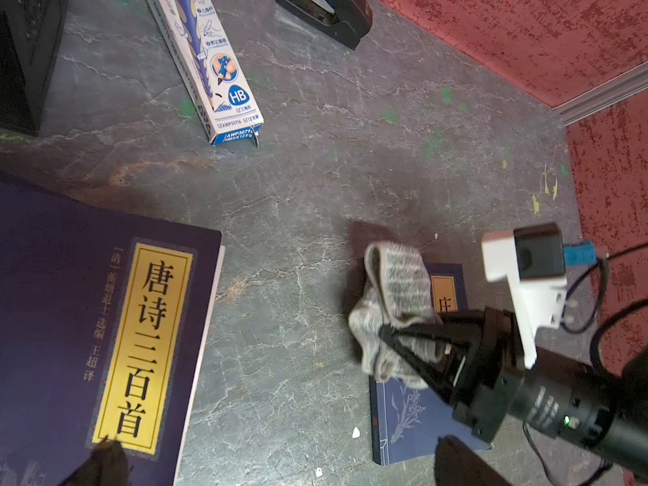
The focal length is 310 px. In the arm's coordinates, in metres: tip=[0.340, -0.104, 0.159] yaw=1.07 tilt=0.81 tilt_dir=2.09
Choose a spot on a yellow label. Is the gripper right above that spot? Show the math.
Yellow label: at (131, 409)
Where the gripper would land: (180, 391)
Error right in the image ≈ -0.035 m
Error up in the image ≈ 0.002 m
Image right, in the arm's axes = (cos(yaw), sin(yaw)) = (cos(1.07), sin(1.07)) = (0.480, 0.877)
Image up, in the arm's axes = (-sin(yaw), cos(yaw)) = (-0.877, 0.480)
Move = error right * image right + error up * image up = -0.035 * (0.480, 0.877) + 0.002 * (-0.877, 0.480) = (-0.019, -0.030) m
New position = tip + move = (0.340, -0.104) + (-0.019, -0.030) = (0.321, -0.134) m
Distance to move = sqrt((-0.019)^2 + (-0.030)^2) = 0.036 m
Lined up (within 0.02 m)? 0.036 >= 0.02, so no
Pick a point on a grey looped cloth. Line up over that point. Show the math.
Grey looped cloth: at (395, 300)
Where the gripper would land: (180, 391)
Error right in the image ≈ 0.174 m
Error up in the image ≈ 0.065 m
Image right, in the arm's axes = (cos(yaw), sin(yaw)) = (cos(1.07), sin(1.07)) = (0.480, 0.877)
Image up, in the arm's axes = (-sin(yaw), cos(yaw)) = (-0.877, 0.480)
Move = error right * image right + error up * image up = 0.174 * (0.480, 0.877) + 0.065 * (-0.877, 0.480) = (0.027, 0.184) m
New position = tip + move = (0.340, -0.104) + (0.027, 0.184) = (0.367, 0.080) m
Distance to move = sqrt(0.027^2 + 0.184^2) = 0.186 m
Lined up to begin with (within 0.02 m)? 0.186 >= 0.02, so no
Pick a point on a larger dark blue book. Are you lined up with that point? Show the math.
Larger dark blue book: at (29, 345)
Where the gripper would land: (180, 391)
Error right in the image ≈ -0.080 m
Error up in the image ≈ 0.030 m
Image right, in the arm's axes = (cos(yaw), sin(yaw)) = (cos(1.07), sin(1.07)) = (0.480, 0.877)
Image up, in the arm's axes = (-sin(yaw), cos(yaw)) = (-0.877, 0.480)
Move = error right * image right + error up * image up = -0.080 * (0.480, 0.877) + 0.030 * (-0.877, 0.480) = (-0.065, -0.056) m
New position = tip + move = (0.340, -0.104) + (-0.065, -0.056) = (0.275, -0.160) m
Distance to move = sqrt((-0.065)^2 + (-0.056)^2) = 0.086 m
Lined up (within 0.02 m)? 0.086 >= 0.02, so no
